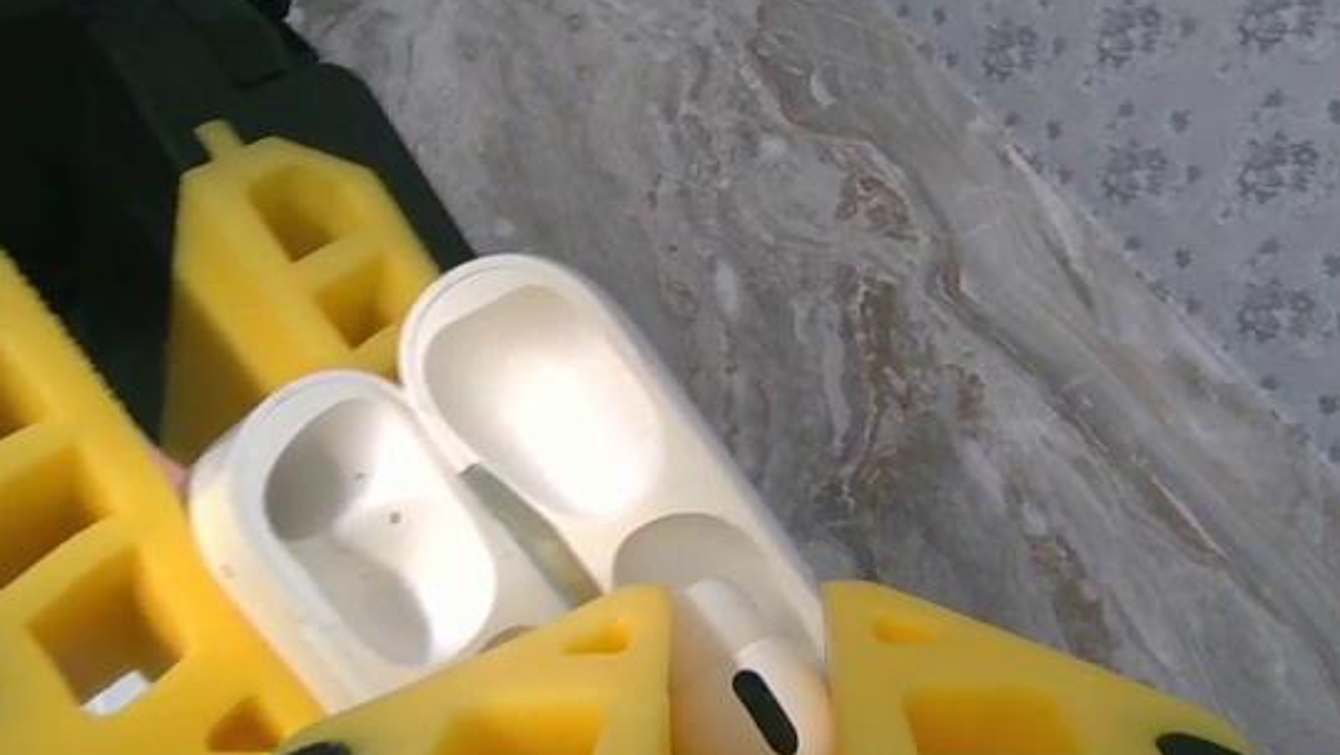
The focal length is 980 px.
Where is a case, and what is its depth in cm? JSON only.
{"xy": [352, 527], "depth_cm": 9.2}
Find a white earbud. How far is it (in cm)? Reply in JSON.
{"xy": [743, 688], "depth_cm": 8.5}
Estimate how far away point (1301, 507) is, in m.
0.529
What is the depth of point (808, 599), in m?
0.094
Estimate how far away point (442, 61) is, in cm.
53.0
